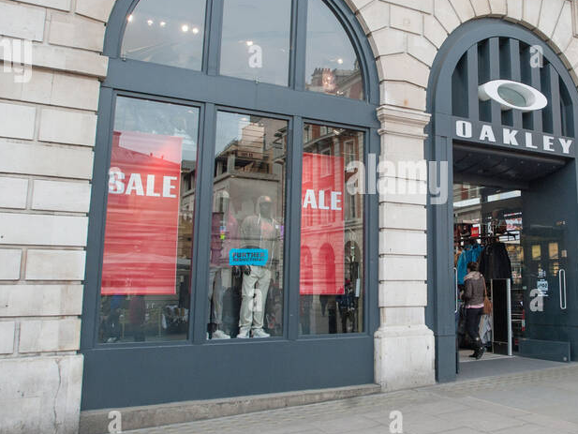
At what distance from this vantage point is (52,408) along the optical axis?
21.1 ft

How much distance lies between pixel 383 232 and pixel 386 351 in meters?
1.71

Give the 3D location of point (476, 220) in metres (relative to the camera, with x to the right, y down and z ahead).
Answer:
(4.50, 0.09, 13.12)

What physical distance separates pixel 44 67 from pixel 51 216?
1.63 m

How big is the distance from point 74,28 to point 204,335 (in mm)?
3829

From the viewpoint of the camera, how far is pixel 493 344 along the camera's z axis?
1180cm

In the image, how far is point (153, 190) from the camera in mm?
7405

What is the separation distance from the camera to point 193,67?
7.80 meters

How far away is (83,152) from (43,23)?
1.47 metres

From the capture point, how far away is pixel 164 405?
6.87 m

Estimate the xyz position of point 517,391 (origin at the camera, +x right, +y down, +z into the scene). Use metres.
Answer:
(3.34, 2.56, 7.88)

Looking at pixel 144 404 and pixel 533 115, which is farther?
pixel 533 115

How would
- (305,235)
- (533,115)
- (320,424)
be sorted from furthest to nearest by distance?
(533,115), (305,235), (320,424)

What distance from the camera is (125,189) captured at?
7296 mm

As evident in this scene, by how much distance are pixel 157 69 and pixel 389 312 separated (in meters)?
4.44

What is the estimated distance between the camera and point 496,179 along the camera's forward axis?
37.0ft

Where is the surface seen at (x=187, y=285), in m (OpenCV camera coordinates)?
(-1.17, 0.85, 7.38)

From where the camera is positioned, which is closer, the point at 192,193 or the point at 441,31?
the point at 192,193

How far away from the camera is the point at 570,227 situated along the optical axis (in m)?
10.2

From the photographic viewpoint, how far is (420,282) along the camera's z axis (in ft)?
27.6

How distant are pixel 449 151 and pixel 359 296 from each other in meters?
2.81

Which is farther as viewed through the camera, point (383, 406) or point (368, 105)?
point (368, 105)

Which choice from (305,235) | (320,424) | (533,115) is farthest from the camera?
(533,115)
